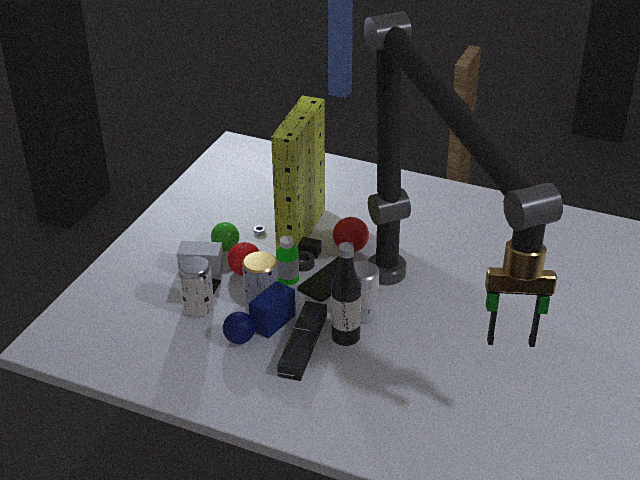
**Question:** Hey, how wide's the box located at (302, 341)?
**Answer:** roughly 0.2 feet

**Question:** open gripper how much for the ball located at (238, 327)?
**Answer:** Looks like 0.2 feet.

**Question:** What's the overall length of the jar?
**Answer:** 0.4 feet, roughly.

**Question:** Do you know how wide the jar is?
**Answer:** It's about 0.2 feet across.

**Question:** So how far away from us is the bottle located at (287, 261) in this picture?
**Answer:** It's roughly 7.1 feet from the lens.

